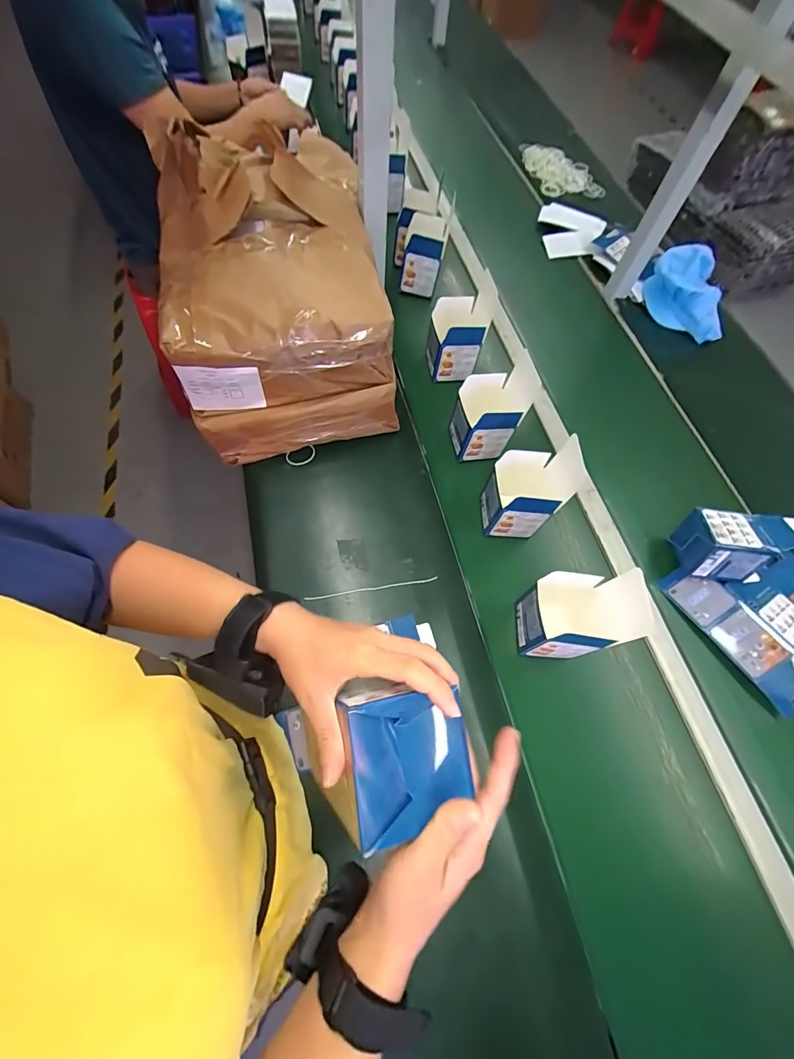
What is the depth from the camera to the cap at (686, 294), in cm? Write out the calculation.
Edge pixels: (698, 244), (698, 345)
True size parallel to the image plane ≈ 22.6 cm
Apparent size = 345 - 244 = 101 px
Focal length ≈ 410 px
Depth = focal length · true size / apparent size = 410 · 22.6 / 101 = 91.7 cm
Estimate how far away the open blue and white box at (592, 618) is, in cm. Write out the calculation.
Edge pixels: (515, 616), (652, 611)
True size parallel to the image plane ≈ 18.7 cm
Apparent size = √((652 - 515)² + (616 - 611)²) = 137 px
Depth = focal length · true size / apparent size = 410 · 18.7 / 137 = 56.0 cm
